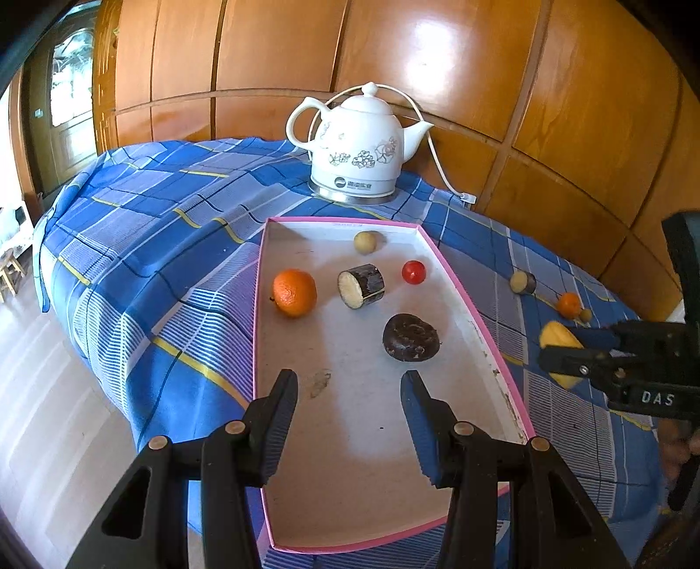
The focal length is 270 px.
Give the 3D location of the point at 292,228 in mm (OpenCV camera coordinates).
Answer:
(-64, -88, 295)

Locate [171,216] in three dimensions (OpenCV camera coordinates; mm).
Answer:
(-238, -120, 293)

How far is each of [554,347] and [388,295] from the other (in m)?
0.164

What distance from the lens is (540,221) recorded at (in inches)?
18.42

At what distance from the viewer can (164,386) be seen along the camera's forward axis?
0.167 meters

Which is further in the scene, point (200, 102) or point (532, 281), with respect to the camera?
point (200, 102)

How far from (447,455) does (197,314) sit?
0.221 metres

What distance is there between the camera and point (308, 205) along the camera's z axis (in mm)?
372

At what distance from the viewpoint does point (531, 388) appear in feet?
0.714

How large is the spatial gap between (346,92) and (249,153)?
0.268 meters

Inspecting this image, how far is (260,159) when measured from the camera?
0.511 m

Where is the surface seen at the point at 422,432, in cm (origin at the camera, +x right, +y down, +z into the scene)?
(2.5, 4.3, 8.1)

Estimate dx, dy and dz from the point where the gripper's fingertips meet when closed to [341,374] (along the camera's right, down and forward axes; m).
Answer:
(-0.004, 0.017, 0.067)

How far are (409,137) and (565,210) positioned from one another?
39.0 centimetres

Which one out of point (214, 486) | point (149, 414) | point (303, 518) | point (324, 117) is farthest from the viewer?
point (324, 117)

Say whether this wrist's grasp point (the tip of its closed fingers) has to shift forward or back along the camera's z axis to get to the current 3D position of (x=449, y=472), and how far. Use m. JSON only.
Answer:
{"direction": "back", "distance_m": 0.069}

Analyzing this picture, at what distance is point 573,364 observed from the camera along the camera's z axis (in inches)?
4.75

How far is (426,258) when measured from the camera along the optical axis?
0.987 ft

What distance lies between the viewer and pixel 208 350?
0.180 metres

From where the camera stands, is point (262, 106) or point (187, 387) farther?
point (262, 106)

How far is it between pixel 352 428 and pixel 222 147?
719 millimetres

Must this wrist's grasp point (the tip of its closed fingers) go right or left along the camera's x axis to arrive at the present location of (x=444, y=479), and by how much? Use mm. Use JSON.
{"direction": "right", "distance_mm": 28}

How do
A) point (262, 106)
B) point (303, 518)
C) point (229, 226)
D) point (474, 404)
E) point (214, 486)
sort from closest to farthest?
point (214, 486), point (303, 518), point (474, 404), point (229, 226), point (262, 106)

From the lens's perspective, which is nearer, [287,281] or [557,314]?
[287,281]

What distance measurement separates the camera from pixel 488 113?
0.375 meters

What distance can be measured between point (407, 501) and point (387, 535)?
34 millimetres

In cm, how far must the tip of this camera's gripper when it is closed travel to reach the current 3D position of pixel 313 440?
6.5
